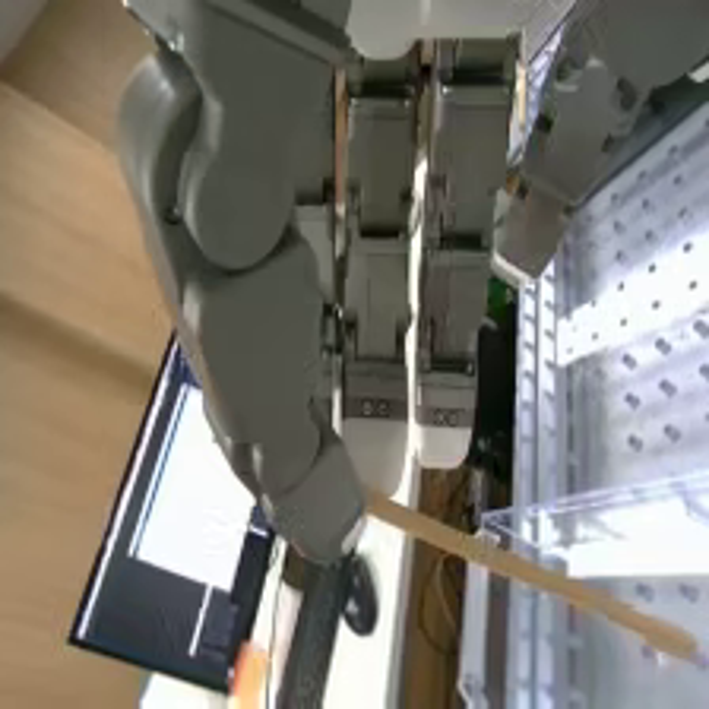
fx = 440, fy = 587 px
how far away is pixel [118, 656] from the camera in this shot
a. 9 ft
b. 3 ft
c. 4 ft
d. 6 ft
b
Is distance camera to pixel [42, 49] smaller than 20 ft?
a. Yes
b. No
a
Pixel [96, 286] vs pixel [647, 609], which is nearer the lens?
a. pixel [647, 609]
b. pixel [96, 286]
a
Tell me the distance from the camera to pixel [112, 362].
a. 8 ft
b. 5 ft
a
